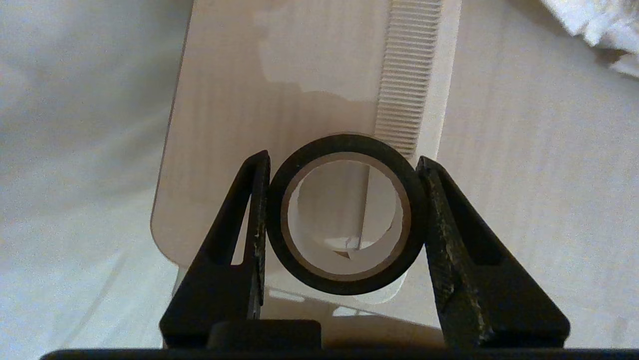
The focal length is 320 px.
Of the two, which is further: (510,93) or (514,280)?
(510,93)

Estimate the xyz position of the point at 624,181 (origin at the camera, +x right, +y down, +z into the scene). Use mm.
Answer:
(133, 0, 139)

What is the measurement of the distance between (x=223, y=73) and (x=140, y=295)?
18.9cm

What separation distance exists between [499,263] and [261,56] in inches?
4.43

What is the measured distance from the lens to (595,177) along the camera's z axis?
139 mm

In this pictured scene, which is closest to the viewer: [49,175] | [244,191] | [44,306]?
[244,191]

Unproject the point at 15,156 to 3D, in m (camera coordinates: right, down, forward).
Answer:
(-0.110, -0.009, 0.114)

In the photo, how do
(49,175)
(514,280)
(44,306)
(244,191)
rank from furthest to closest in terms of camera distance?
(44,306), (49,175), (244,191), (514,280)

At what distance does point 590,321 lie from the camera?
0.500 feet

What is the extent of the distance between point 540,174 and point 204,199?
0.486 feet

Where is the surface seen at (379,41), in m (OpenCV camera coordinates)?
(0.024, -0.057, 0.130)

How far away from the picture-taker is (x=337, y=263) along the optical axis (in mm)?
126

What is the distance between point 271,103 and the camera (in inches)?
5.31

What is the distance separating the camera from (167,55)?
0.17 metres

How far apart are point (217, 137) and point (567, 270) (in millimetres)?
170

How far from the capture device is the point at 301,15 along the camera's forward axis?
0.422ft

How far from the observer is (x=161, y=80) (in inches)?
6.65

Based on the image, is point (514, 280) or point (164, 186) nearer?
point (514, 280)

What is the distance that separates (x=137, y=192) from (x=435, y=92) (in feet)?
0.56

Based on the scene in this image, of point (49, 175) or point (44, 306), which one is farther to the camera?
point (44, 306)

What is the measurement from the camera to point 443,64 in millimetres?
130

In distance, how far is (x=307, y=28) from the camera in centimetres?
12.9

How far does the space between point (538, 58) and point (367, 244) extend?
0.10 meters
